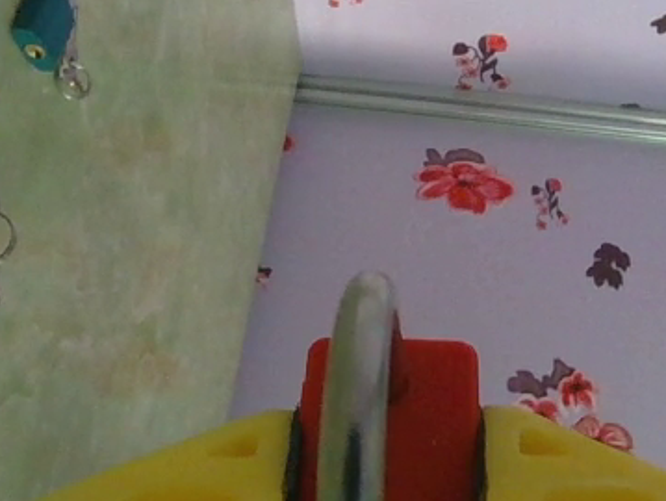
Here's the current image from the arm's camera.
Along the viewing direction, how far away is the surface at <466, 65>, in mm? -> Roughly 837 mm.
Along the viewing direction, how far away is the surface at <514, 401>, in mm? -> Roughly 776 mm.
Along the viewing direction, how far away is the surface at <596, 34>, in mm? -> Roughly 753 mm.
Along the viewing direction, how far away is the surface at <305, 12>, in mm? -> Roughly 791 mm.
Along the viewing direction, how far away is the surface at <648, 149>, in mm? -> Roughly 873 mm.
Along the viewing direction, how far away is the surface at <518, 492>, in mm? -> Roughly 71 mm.
